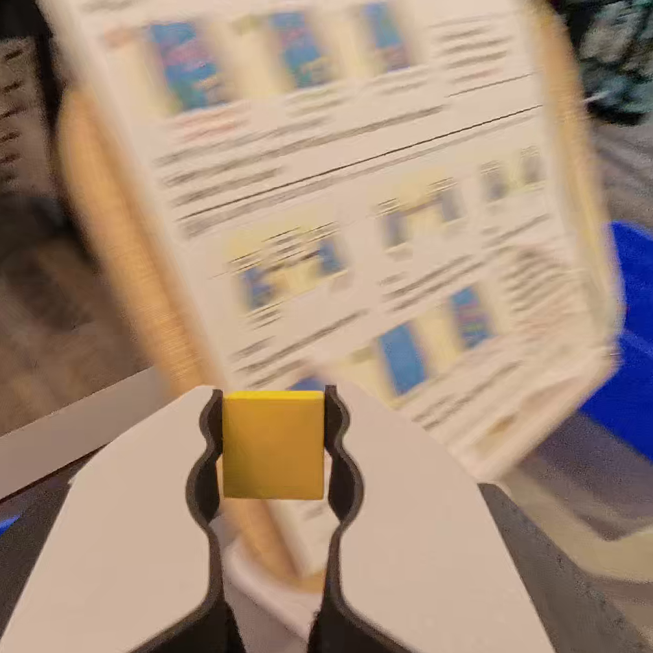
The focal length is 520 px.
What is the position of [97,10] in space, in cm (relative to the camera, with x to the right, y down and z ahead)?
(-8.0, -10.3, 19.8)

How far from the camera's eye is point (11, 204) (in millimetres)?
2097

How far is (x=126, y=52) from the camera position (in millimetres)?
200

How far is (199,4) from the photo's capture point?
0.743 feet

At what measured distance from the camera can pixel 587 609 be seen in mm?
68

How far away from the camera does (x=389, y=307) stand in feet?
0.86

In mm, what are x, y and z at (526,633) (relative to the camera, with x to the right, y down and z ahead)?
(26, 40, 63)

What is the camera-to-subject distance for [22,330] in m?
1.55

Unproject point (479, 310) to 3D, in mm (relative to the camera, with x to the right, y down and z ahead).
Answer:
(82, -2, 306)

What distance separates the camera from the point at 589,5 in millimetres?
4047

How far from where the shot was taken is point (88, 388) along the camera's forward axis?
1.41 metres

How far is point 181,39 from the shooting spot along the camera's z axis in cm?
21.7
